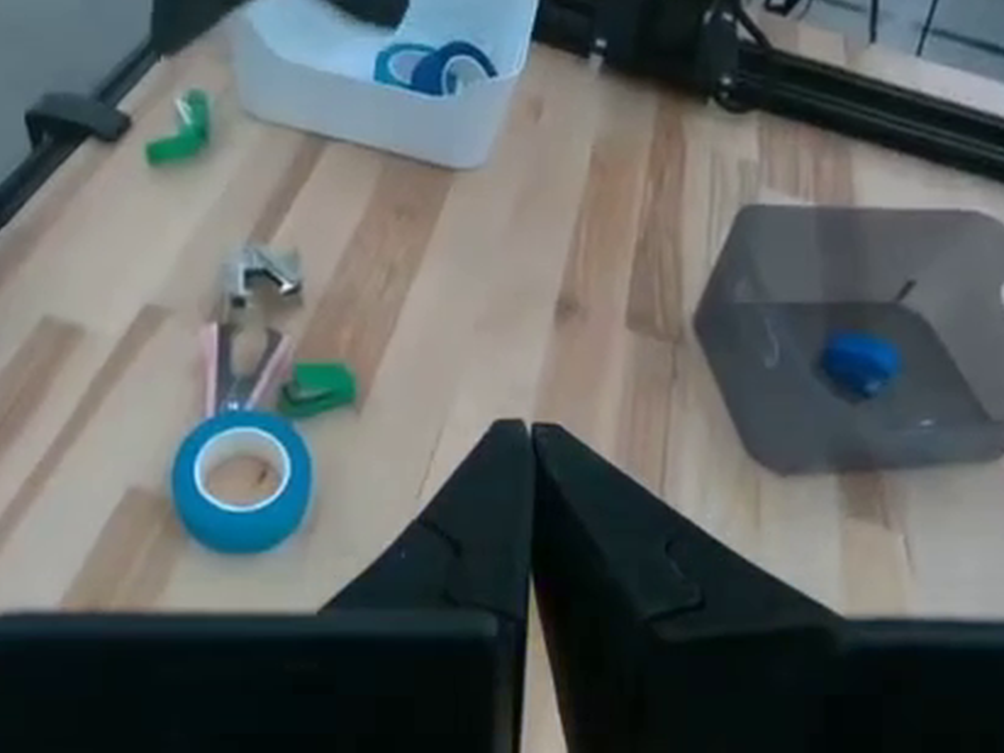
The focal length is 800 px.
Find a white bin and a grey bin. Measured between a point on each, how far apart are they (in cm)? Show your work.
White bin: pixel (461, 6), depth ≈ 58.9 cm
Grey bin: pixel (927, 279), depth ≈ 52.3 cm
Offset across the image ≈ 37.1 cm
Depth offset = 58.9 − 52.3 = 6.6 cm
Straight-line distance = √(offset across the image² + depth offset²) = √(37.1² + 6.6²) = 37.7 cm
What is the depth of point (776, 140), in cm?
64.8
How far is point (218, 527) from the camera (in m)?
0.344
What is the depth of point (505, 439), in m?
0.097
